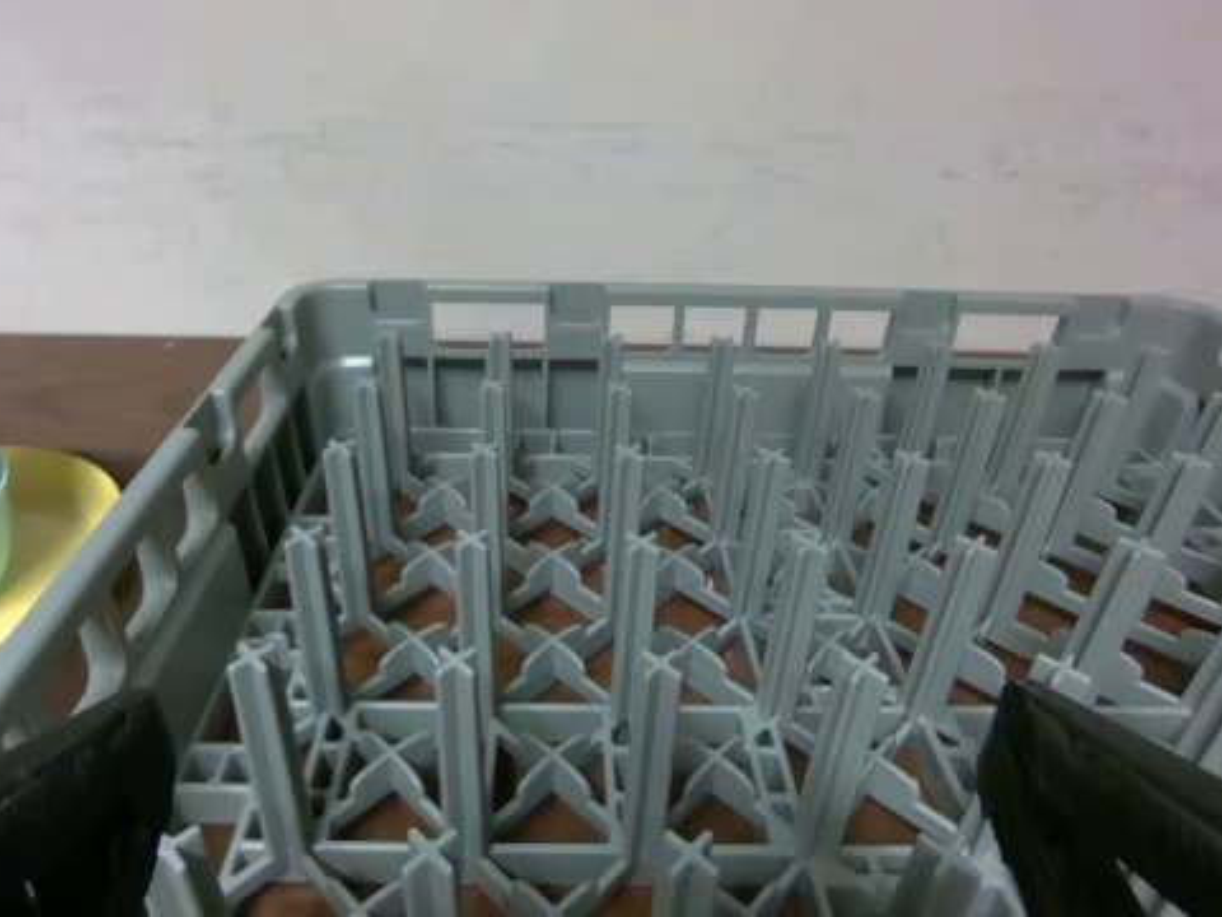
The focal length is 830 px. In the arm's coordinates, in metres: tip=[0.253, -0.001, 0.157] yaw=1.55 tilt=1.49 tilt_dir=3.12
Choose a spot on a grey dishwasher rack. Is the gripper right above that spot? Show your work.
Grey dishwasher rack: at (645, 587)
Spot straight below the gripper: below the picture
Gap right in the picture: about 0.026 m
Gap up in the picture: about 0.148 m
Picture right, in the arm's axes = (cos(yaw), sin(yaw)) = (cos(1.55), sin(1.55)) = (0.021, 1.000)
Picture up, in the arm's axes = (-sin(yaw), cos(yaw)) = (-1.000, 0.021)
Move = gap right * picture right + gap up * picture up = 0.026 * (0.021, 1.000) + 0.148 * (-1.000, 0.021) = (-0.147, 0.029) m
New position = tip + move = (0.253, -0.001) + (-0.147, 0.029) = (0.106, 0.028) m
Length of the move = sqrt((-0.147)^2 + 0.029^2) = 0.150 m
Lined up (within 0.02 m)? 0.150 >= 0.02, so no
